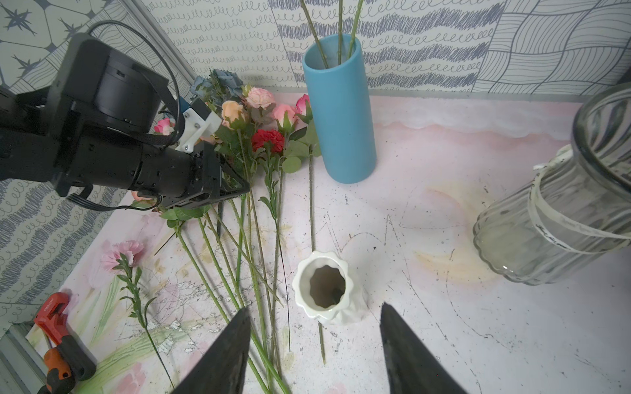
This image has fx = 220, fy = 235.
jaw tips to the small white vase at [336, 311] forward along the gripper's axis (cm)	5
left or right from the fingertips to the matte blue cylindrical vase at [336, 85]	right
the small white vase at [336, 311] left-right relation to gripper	right
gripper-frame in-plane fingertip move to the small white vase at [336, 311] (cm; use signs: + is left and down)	-2, 7
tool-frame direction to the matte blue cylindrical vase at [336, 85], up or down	up
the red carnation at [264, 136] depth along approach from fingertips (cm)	39
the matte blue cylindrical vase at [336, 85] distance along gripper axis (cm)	22
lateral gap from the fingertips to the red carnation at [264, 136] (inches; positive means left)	4
